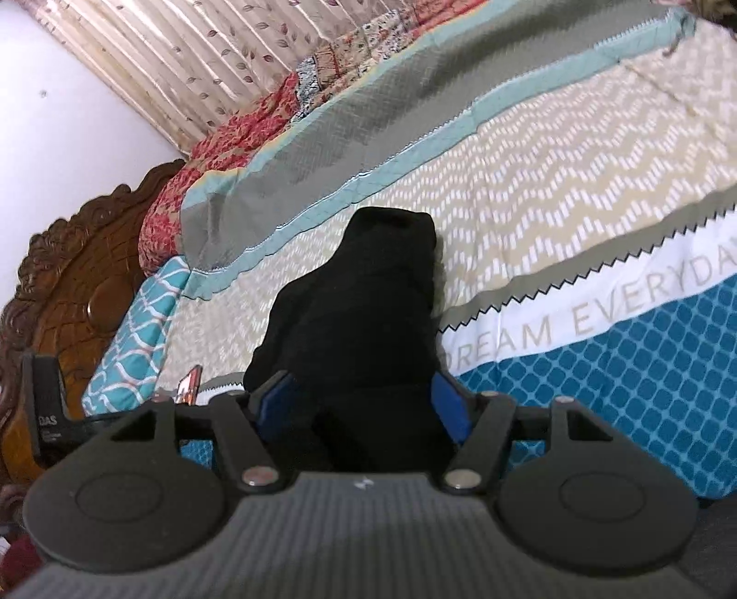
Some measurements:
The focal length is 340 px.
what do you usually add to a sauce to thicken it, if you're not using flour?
a cornstarch slurry
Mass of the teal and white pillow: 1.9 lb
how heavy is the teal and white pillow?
The teal and white pillow is 1.9 lb.
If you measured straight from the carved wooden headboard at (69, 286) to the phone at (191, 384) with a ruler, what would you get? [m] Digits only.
0.764
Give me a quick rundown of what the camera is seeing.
The gripper is over a bed with a patterned cover in beige, grey, white and blue, and a dark piece of fabric sits between its fingers. A carved wooden headboard and a teal and white pillow are on the left. Light curtains with a small print hang at the top, above some red patterned fabric.
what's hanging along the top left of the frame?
It's a light curtain with a small printed pattern.
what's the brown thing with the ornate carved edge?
a wooden headboard
